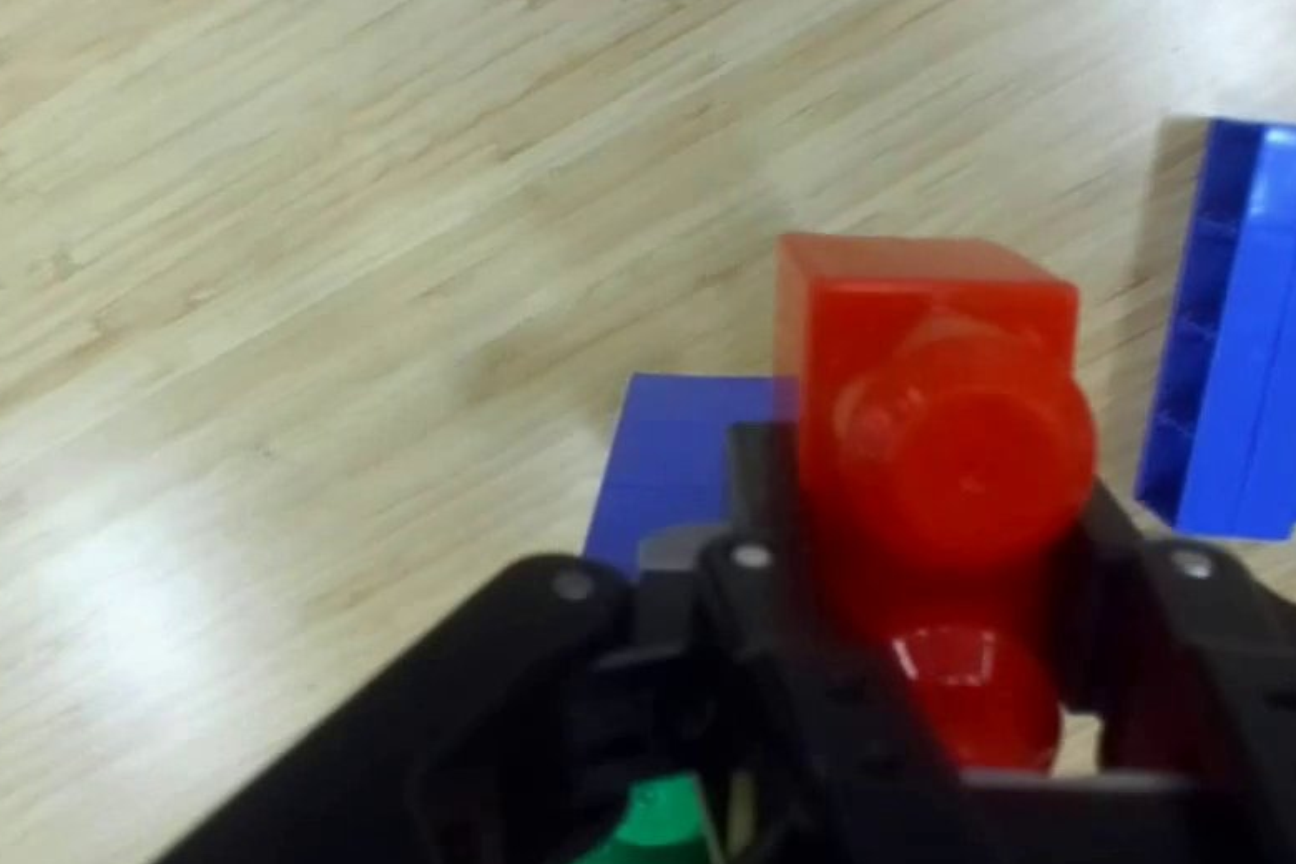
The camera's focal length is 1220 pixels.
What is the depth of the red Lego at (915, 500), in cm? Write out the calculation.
Physical span ≈ 3.1 cm
Edges: (801, 500), (1084, 500)
Span in pixels = 1084 − 801 = 283 px
Distance = focal length × physical span ÷ span in pixels = 1220 × 3.1 ÷ 283 = 13.4 cm
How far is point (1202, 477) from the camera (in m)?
0.374
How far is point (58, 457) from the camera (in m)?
0.375
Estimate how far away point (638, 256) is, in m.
0.374
